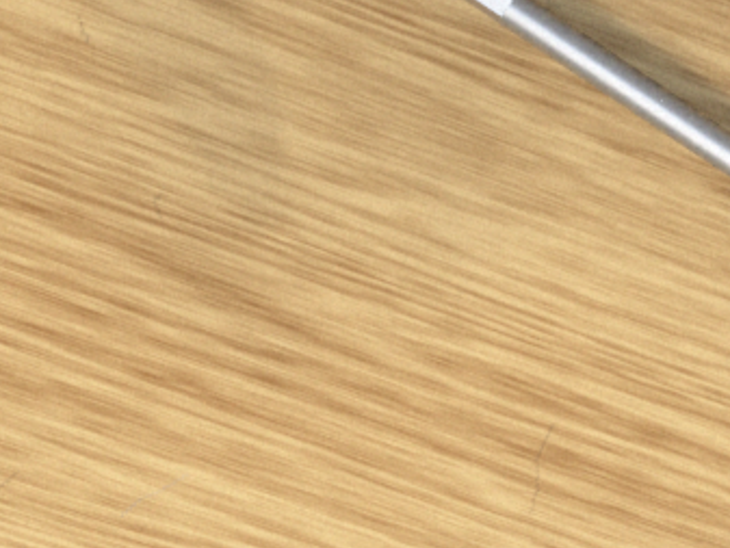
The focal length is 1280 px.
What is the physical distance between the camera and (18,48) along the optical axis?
0.626 ft

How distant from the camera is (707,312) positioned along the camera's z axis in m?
0.20

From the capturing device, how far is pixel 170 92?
0.627ft

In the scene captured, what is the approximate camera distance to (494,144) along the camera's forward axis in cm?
18.9
